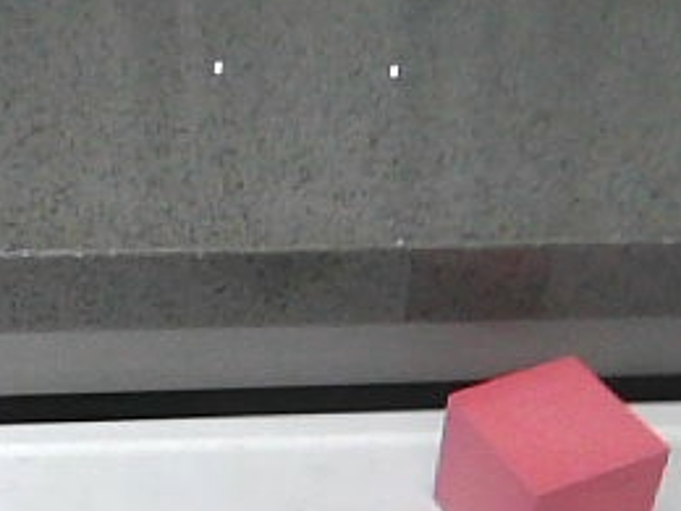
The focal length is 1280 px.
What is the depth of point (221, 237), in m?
0.52
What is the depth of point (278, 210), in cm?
53.2
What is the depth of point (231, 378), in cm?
57.2
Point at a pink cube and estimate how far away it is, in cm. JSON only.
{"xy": [548, 473], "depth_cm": 47.0}
